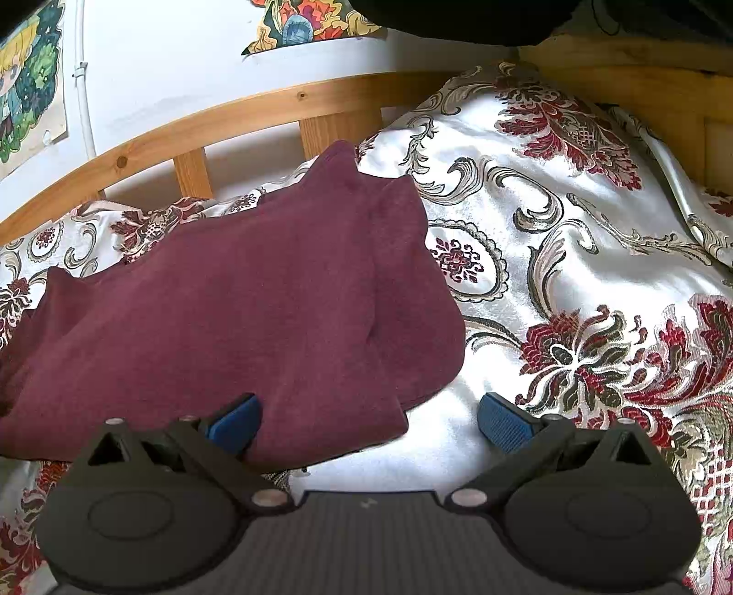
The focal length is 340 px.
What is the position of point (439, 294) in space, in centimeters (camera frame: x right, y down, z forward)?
(3.6, -1.3, 17.7)

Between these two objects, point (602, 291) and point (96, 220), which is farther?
point (96, 220)

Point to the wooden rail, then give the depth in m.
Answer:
(229,119), 0.383 m

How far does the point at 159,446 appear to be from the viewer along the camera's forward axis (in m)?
0.072

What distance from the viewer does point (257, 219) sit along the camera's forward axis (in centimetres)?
26.3

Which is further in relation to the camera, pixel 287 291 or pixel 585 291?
pixel 287 291

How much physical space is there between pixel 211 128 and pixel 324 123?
16.0 centimetres

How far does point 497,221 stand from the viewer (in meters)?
0.227

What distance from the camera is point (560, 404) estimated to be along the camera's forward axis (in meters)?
0.127

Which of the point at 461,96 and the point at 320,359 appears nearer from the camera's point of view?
the point at 320,359

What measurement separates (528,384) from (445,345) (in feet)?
0.146

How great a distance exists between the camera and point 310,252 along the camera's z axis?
8.39 inches

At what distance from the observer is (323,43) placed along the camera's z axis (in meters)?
0.408

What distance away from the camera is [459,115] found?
1.021 feet

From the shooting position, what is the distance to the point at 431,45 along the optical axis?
0.435 metres

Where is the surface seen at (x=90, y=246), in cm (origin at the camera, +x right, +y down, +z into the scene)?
(-38.7, -10.0, 34.4)

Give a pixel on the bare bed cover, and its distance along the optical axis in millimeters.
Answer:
(573, 275), 163 millimeters

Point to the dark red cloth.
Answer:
(229,321)

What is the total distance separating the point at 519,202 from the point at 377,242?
110mm

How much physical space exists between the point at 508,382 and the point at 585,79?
1.432 ft
